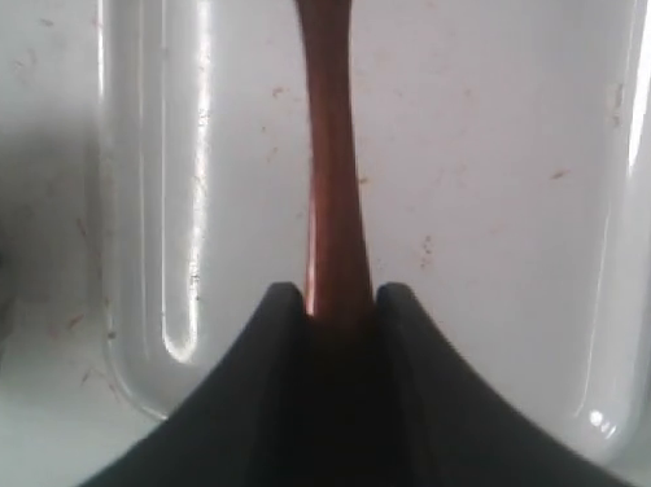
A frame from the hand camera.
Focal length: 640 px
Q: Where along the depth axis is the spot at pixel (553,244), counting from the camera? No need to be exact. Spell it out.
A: twenty-three centimetres
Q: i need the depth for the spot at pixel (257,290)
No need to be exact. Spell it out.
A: twenty-six centimetres
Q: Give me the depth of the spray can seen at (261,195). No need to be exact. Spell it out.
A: not in the image
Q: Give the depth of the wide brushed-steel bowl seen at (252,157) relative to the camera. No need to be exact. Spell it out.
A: not in this picture
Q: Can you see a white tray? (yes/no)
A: yes
